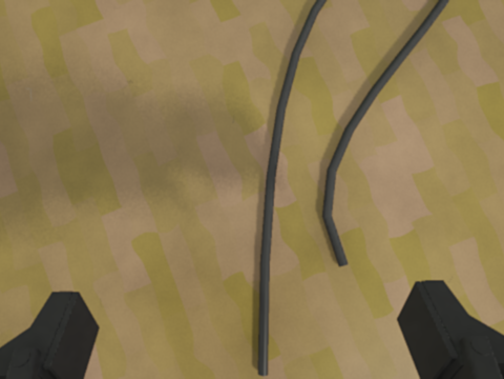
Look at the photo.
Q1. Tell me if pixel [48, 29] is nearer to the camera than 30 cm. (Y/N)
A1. Y

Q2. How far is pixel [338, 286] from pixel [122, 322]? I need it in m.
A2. 0.118 m

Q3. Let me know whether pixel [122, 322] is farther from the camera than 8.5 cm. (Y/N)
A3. Y

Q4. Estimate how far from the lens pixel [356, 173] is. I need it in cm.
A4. 19.5 cm

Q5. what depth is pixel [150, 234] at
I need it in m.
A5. 0.188 m

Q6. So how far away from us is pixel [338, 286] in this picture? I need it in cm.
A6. 18.8 cm

